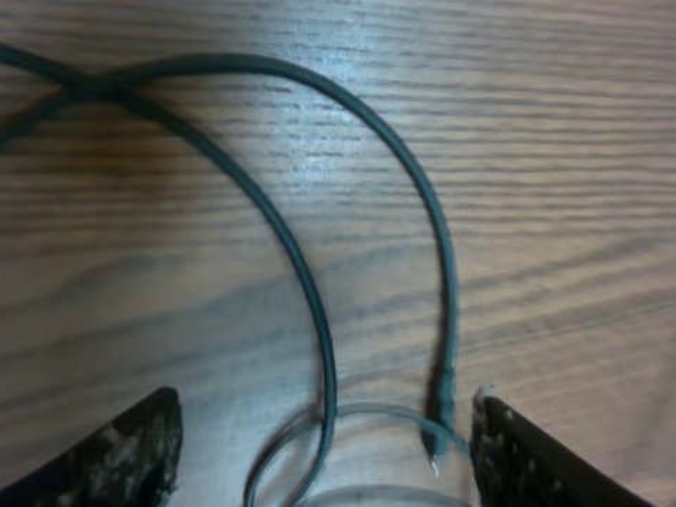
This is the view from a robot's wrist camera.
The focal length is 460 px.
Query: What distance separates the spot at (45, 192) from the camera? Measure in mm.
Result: 127 millimetres.
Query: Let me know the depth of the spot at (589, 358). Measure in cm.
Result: 18.9 centimetres.
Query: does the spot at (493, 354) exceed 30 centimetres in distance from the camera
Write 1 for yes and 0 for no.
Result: 0
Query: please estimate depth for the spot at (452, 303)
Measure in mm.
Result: 165 millimetres.
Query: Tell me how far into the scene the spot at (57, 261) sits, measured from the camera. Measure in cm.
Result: 13.3 centimetres.
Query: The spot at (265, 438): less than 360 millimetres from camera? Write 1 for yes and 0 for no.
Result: 1
